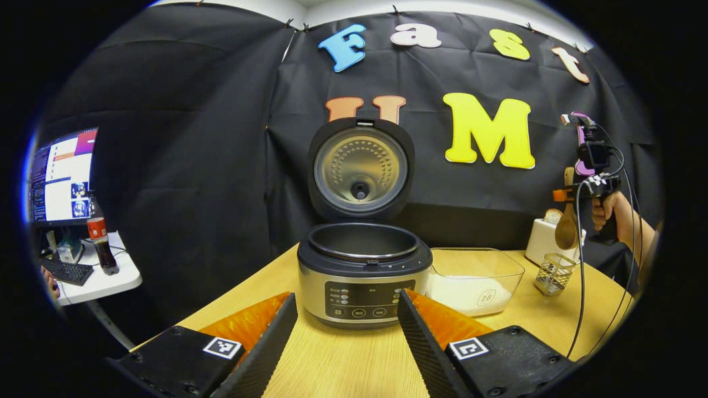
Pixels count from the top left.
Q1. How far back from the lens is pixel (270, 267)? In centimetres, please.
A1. 47.9cm

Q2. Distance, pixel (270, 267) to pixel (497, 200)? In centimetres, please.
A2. 71.7cm

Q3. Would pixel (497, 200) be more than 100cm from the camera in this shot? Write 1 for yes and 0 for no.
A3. 0

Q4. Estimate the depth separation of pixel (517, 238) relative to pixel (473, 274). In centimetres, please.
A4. 13.6cm

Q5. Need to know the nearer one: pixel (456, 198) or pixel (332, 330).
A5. pixel (332, 330)

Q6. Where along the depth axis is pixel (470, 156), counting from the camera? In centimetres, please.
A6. 60.2cm

